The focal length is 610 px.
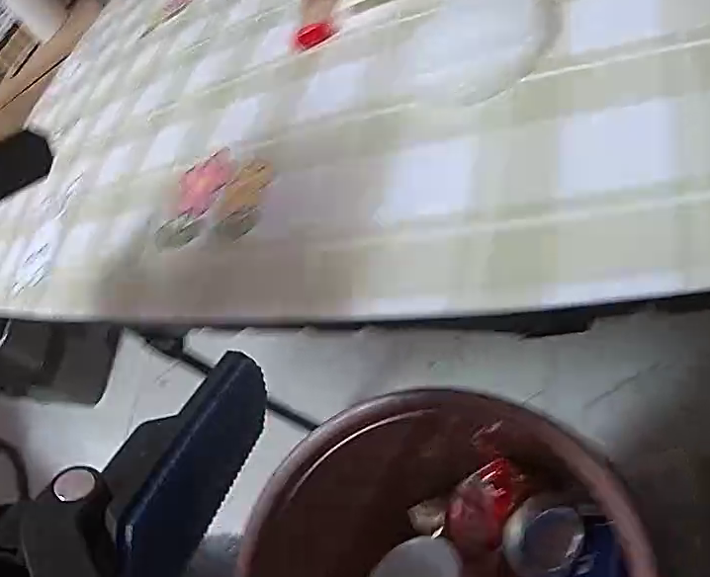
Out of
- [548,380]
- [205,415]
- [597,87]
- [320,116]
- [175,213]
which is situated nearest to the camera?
[205,415]

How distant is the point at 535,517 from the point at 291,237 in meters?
0.244

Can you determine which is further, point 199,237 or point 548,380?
point 548,380

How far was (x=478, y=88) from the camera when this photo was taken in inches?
8.43

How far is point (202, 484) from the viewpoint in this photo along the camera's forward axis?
3.74 inches

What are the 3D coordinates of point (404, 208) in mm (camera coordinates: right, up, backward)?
(17, 27, -206)

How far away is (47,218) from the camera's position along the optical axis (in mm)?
432

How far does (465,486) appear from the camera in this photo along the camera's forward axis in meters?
0.421

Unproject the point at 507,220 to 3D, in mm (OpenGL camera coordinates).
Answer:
(46, 20, -178)

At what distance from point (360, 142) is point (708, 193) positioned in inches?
5.45

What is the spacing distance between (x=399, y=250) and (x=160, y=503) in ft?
0.430

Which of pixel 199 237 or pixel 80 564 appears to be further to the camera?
pixel 199 237

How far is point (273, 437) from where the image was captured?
2.883 ft

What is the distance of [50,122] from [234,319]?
0.487 m

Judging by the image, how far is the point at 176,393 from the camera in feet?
3.522

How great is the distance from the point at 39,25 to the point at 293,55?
3.971 feet

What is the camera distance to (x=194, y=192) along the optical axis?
0.301 meters

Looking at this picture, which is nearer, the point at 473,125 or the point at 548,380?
the point at 473,125

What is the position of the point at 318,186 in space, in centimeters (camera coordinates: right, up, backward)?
(-1.5, 4.0, -24.2)

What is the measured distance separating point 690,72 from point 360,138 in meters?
0.129

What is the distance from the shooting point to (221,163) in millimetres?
299

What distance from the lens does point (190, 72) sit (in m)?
0.392

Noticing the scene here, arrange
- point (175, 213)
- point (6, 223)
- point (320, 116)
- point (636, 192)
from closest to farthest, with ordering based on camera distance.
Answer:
point (636, 192), point (320, 116), point (175, 213), point (6, 223)
